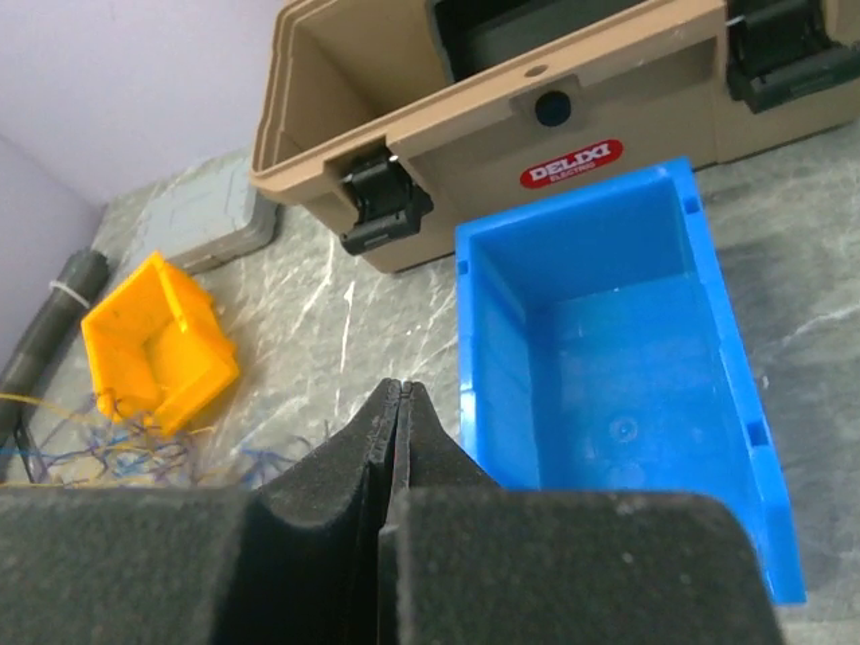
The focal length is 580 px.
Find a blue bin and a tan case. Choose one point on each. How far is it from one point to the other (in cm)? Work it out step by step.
Blue bin: at (612, 402), depth ≈ 41.0 cm
Tan case: at (363, 94), depth ≈ 61.3 cm
Gap across the image ≈ 35.4 cm
Depth gap = 61.3 − 41.0 = 20.3 cm
Distance = √(gap across the image² + depth gap²) = √(35.4² + 20.3²) = 40.8 cm
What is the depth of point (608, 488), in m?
0.39
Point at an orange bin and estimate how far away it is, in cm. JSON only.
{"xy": [161, 350], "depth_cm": 67.6}
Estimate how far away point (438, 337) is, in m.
0.51
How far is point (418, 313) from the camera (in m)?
0.53
